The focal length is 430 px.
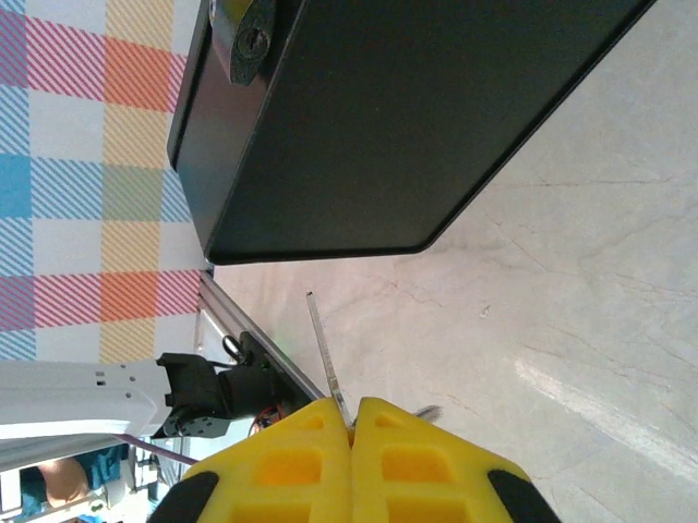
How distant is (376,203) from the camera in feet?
0.808

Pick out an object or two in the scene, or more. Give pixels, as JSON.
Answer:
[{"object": "key", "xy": [325, 361]}]

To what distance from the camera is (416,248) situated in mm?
323

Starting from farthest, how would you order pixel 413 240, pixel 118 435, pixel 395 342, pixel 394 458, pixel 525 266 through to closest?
1. pixel 118 435
2. pixel 395 342
3. pixel 413 240
4. pixel 525 266
5. pixel 394 458

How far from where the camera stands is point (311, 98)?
16.7 cm

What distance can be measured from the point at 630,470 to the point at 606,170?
0.514 ft

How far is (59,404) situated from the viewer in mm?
373

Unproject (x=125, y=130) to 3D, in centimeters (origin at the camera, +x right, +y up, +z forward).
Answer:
(-32.5, 19.8, 63.5)

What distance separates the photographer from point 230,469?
0.065 meters

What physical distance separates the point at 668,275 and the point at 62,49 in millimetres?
701

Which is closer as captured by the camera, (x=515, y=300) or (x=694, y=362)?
(x=694, y=362)

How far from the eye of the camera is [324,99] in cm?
17.0

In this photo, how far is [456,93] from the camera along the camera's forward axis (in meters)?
0.197

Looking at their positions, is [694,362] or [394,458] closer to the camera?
[394,458]

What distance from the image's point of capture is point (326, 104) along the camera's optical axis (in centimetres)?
17.2

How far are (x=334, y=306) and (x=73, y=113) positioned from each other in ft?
1.551

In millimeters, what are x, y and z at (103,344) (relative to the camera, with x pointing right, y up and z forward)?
(-407, -139, 719)

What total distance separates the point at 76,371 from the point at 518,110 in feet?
1.393
